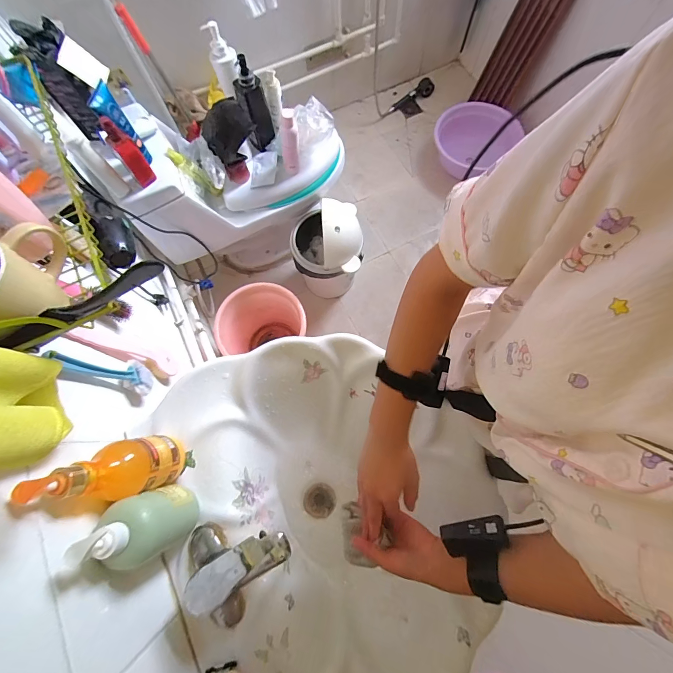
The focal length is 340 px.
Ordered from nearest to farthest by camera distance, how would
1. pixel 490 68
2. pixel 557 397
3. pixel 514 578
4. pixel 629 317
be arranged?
pixel 629 317
pixel 557 397
pixel 514 578
pixel 490 68

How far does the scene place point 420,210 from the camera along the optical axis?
170.0cm

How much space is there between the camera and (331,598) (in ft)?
1.782

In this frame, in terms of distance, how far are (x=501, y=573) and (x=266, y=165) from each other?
1.174 meters

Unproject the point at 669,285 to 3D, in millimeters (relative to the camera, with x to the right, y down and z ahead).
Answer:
(150, -23, 155)

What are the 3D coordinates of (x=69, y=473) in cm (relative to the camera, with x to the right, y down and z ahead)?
(-27.9, 14.3, 36.0)

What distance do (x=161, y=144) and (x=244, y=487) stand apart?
918 mm

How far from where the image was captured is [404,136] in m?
1.977

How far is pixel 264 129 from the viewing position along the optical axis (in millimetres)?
1102

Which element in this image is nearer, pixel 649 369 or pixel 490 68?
pixel 649 369

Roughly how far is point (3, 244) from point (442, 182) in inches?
69.27

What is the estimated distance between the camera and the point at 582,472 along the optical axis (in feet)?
0.786

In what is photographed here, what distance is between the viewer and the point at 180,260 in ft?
3.777

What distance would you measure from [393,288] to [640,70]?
1.388m

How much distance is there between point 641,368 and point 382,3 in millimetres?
2018

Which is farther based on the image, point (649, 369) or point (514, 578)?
point (514, 578)

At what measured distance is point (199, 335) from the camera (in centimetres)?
113.9

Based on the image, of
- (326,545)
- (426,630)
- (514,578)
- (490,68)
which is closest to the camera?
(514,578)

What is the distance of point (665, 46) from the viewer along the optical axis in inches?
5.30

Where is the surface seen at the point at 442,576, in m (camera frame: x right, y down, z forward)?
(0.134, 0.303, 0.435)

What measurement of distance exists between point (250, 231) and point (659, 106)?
3.932ft

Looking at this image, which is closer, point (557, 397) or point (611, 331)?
point (611, 331)

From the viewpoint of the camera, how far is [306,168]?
115.6 centimetres
